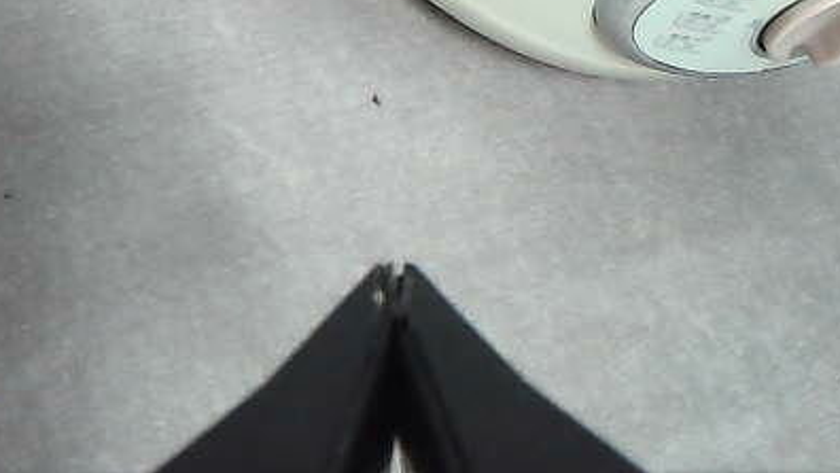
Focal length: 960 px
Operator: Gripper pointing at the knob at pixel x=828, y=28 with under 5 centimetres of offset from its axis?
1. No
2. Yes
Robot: 1
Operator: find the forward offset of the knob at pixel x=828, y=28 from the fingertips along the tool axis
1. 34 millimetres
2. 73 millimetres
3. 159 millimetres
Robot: 3
